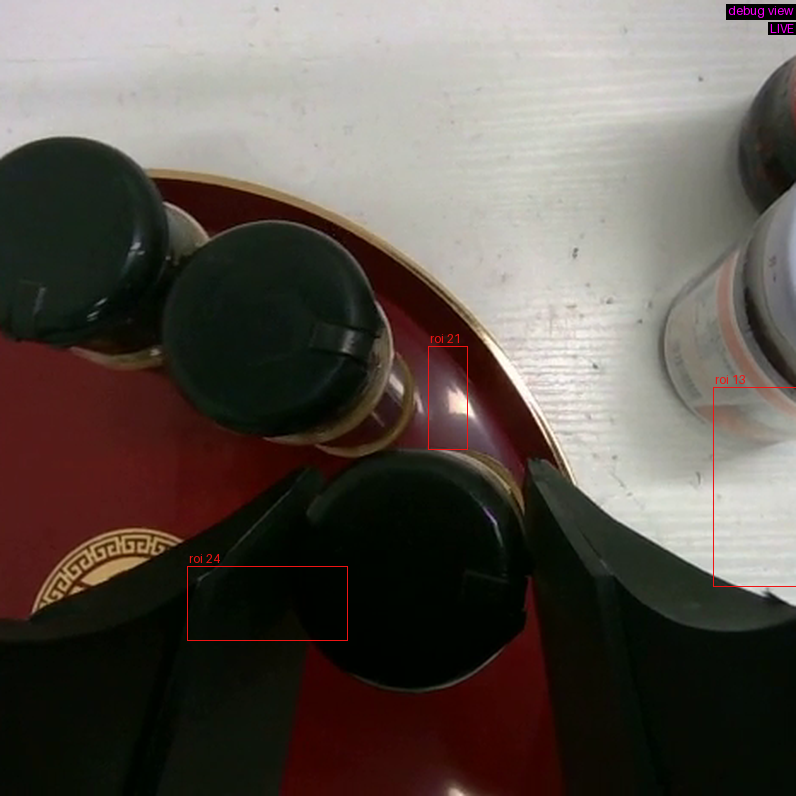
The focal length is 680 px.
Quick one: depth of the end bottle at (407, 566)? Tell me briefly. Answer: The distance from the camera to the end bottle at (407, 566) is 11.2cm.
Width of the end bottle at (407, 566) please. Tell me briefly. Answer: Measured across, the end bottle at (407, 566) comes to 4.0cm.
